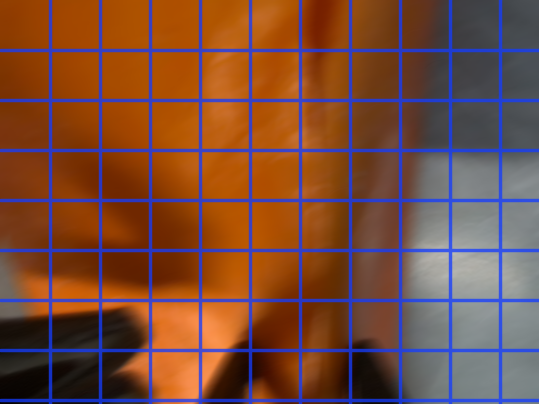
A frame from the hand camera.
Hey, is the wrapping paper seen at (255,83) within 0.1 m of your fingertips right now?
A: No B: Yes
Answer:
B: Yes
